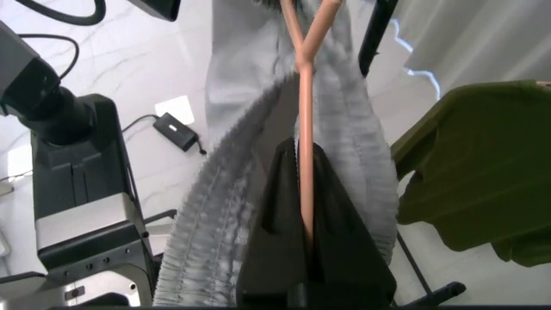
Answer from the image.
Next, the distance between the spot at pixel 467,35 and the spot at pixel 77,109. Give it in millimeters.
1405 mm

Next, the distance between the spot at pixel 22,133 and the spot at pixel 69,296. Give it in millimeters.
1342 mm

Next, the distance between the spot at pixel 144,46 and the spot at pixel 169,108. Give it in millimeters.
436 mm

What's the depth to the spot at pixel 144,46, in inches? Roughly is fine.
60 in

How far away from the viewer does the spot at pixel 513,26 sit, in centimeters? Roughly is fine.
96 cm

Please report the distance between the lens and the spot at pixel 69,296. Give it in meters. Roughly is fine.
0.40 m

